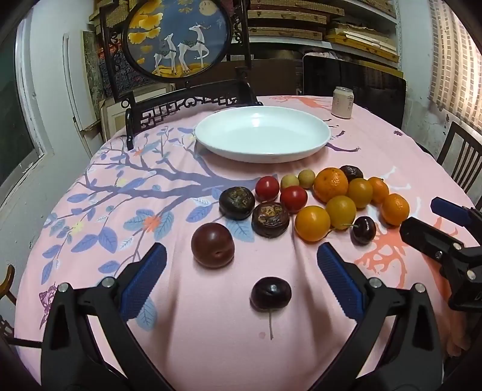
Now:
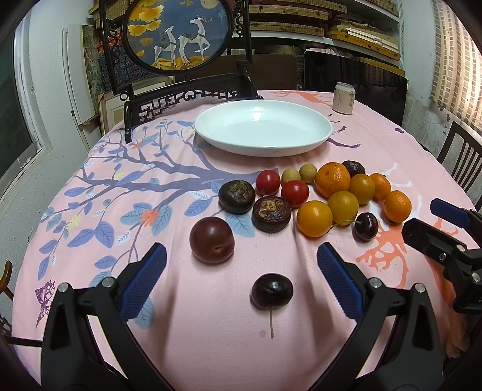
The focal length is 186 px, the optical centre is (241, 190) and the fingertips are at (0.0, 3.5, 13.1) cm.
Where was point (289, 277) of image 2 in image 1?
[287, 280]
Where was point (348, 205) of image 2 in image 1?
[346, 209]
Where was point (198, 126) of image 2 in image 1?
[199, 133]
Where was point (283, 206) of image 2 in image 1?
[282, 212]
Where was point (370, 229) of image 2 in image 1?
[368, 232]
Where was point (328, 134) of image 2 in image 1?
[327, 139]
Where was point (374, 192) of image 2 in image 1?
[372, 196]
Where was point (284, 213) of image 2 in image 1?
[283, 218]
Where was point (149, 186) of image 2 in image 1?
[151, 192]
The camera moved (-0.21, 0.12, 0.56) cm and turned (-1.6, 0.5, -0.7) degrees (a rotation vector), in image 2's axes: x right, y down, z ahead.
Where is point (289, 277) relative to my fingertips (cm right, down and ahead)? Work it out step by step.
In image 1: (287, 280)
Lens distortion: too large to triangulate
Depth by eye ≈ 14.4 cm
Right of the camera ≈ 4.2 cm
Down from the camera ≈ 7.5 cm
Offset = (right, down, depth) - fingertips = (4.2, 7.5, 14.4) - (0.0, 3.5, 13.1) = (4.2, 4.0, 1.3) cm
Is that point where the fingertips would close? no
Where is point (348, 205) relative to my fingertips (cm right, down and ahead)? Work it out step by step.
In image 1: (346, 209)
Lens distortion: too large to triangulate
Depth by eye ≈ 16.7 cm
Right of the camera ≈ 11.1 cm
Down from the camera ≈ 1.5 cm
Offset = (right, down, depth) - fingertips = (11.1, 1.5, 16.7) - (0.0, 3.5, 13.1) = (11.1, -2.0, 3.6) cm
Is that point where the fingertips would close? no
